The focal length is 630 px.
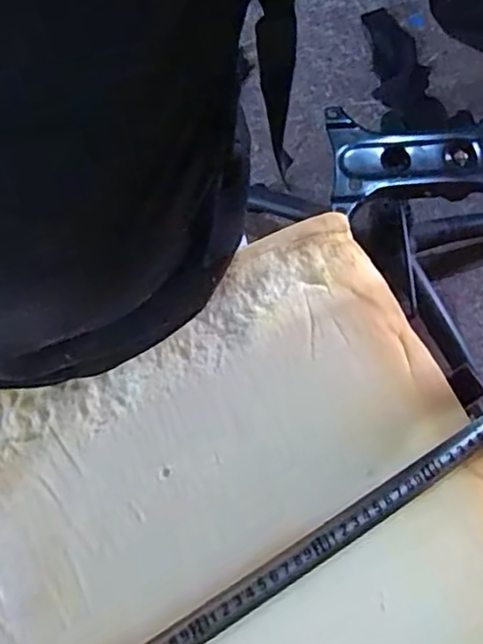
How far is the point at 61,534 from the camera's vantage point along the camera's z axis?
0.55m

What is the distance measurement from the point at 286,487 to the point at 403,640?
0.444 feet

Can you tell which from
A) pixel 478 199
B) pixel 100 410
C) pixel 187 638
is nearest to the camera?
pixel 187 638

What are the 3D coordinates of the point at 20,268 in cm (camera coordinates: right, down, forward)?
(-10.2, -2.9, 32.2)

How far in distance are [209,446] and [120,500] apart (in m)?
0.08

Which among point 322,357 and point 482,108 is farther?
point 482,108

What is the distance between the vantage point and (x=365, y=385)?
541 millimetres

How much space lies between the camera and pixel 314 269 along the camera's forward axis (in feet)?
1.88

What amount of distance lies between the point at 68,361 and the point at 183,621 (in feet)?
0.67

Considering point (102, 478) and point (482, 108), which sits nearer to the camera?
point (102, 478)

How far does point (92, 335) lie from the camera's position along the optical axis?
46.0cm

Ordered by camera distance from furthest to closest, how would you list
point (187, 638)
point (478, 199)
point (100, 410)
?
1. point (478, 199)
2. point (100, 410)
3. point (187, 638)

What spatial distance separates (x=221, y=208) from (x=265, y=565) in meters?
0.27

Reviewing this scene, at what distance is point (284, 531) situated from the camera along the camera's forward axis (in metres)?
0.52

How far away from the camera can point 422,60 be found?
136.2cm

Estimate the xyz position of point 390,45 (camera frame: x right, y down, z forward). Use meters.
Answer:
(0.347, -0.652, 1.371)

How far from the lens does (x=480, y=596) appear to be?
500 mm

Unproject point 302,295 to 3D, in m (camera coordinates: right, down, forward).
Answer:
(0.056, -0.026, 0.567)

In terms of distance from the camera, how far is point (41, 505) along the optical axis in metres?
0.56

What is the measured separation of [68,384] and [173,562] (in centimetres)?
16.3

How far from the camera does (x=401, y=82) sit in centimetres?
135.0

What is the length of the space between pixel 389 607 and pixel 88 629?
21.8 centimetres
